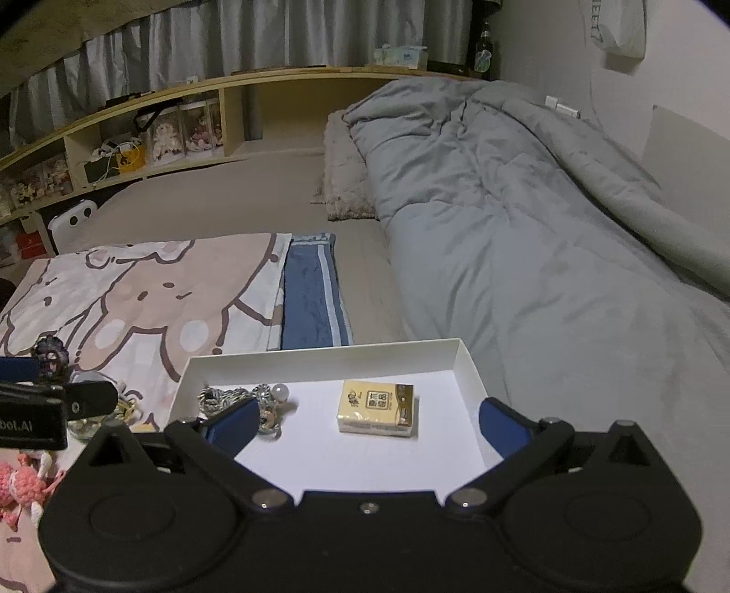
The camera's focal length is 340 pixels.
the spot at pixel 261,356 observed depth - 35.6 centimetres
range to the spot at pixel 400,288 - 50.3 centimetres
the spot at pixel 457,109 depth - 68.9 centimetres
